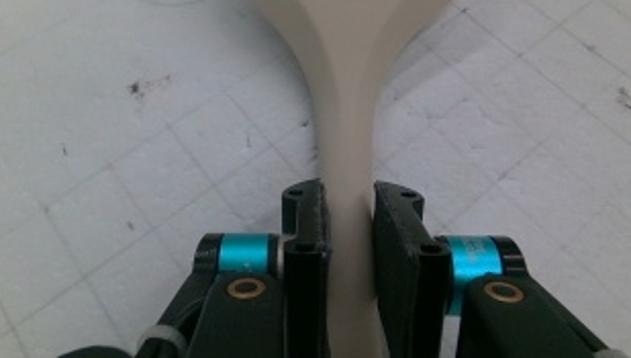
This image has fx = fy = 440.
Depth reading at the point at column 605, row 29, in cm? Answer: 14.6 centimeters
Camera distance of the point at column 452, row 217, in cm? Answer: 11.8 centimeters
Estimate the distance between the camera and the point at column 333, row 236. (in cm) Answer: 9.8 centimeters
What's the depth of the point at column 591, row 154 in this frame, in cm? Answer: 12.7 centimeters
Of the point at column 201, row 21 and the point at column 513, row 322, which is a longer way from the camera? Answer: the point at column 201, row 21
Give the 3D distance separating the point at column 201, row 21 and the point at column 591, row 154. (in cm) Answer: 12.5 centimeters
